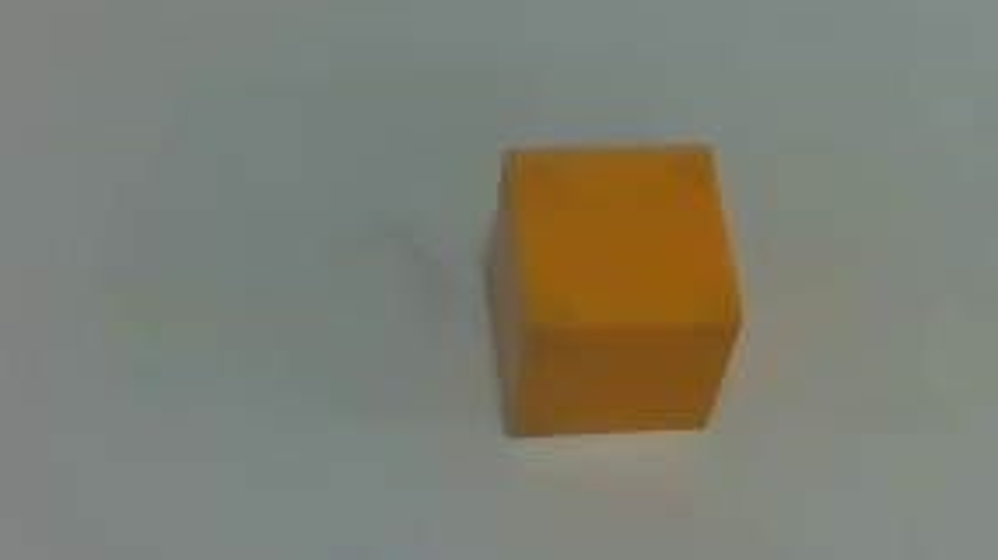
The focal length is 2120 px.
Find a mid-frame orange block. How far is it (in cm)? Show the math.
Pixel: (618, 285)
Edge pixels: (612, 150), (620, 433)
Apparent span = sqrt((620 - 612)^2 + (433 - 150)^2) = 283 px
Real span ≈ 5.2 cm
Distance = focal length * real span / apparent span = 2120 * 5.2 / 283 = 39.0 cm
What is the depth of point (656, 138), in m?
0.440
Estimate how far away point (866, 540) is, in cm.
38.3
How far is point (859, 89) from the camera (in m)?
0.455
